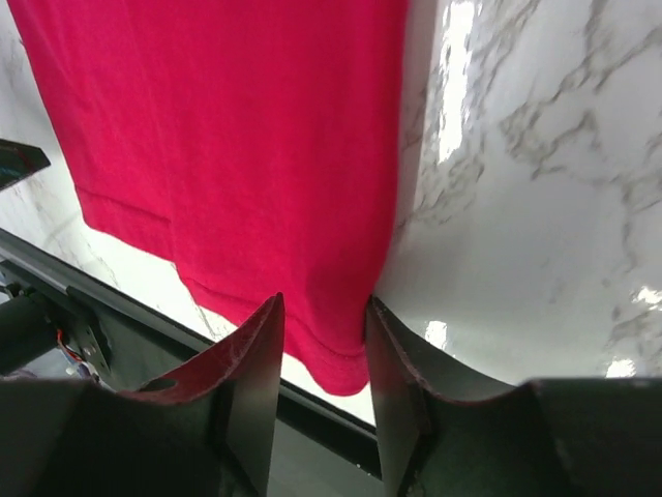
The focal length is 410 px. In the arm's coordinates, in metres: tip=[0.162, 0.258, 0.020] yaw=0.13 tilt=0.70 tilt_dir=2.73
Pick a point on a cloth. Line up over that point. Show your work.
Cloth: pixel (226, 129)
Where the gripper would land: (332, 298)
Gap right in the picture ~ -0.049 m
Gap up in the picture ~ 0.056 m
Picture right, in the arm's axes = (cos(yaw), sin(yaw)) = (cos(0.13), sin(0.13)) = (0.992, 0.130)
Picture up, in the arm's axes = (-sin(yaw), cos(yaw)) = (-0.130, 0.992)
Move = gap right * picture right + gap up * picture up = -0.049 * (0.992, 0.130) + 0.056 * (-0.130, 0.992) = (-0.056, 0.049) m
Target = tip + move = (0.162, 0.258) + (-0.056, 0.049) = (0.106, 0.307) m
Distance to move = sqrt((-0.056)**2 + 0.049**2) = 0.074 m
Lined up to begin with (within 0.02 m)? 0.074 >= 0.02, so no
